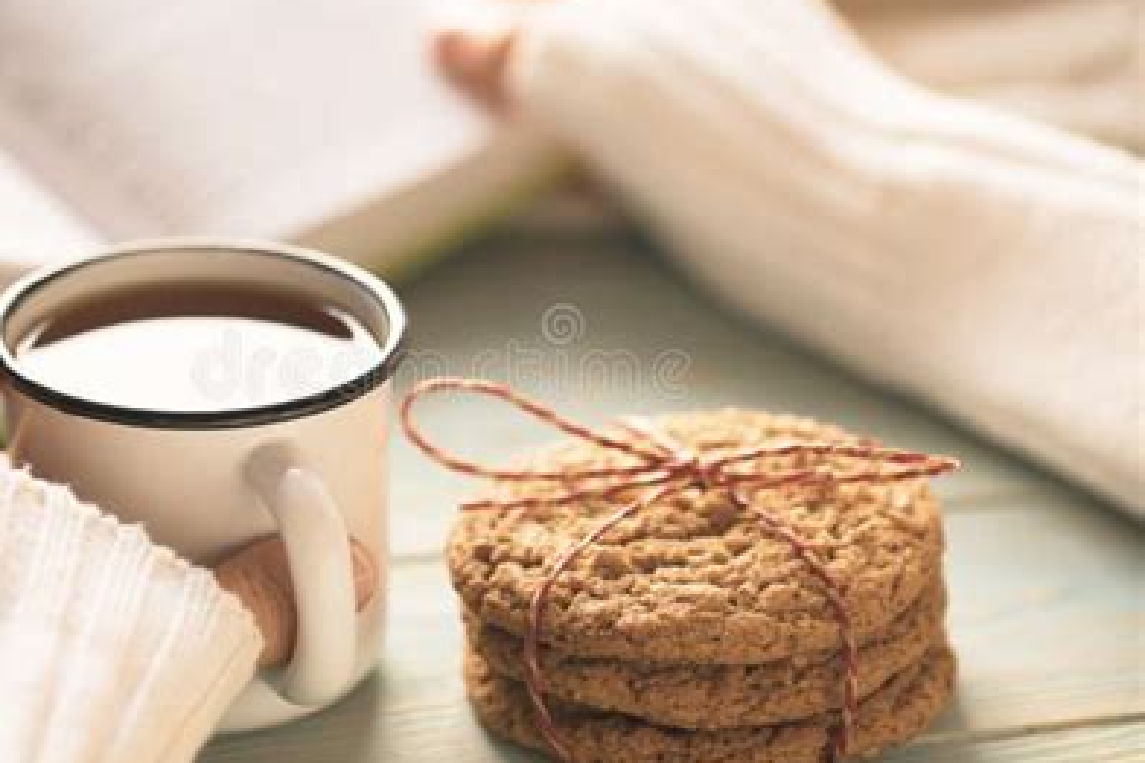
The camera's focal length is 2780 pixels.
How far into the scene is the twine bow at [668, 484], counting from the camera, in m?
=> 0.468 m
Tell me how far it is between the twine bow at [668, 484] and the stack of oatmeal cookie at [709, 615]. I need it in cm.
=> 3.8 cm
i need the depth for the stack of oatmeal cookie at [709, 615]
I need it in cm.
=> 43.5 cm
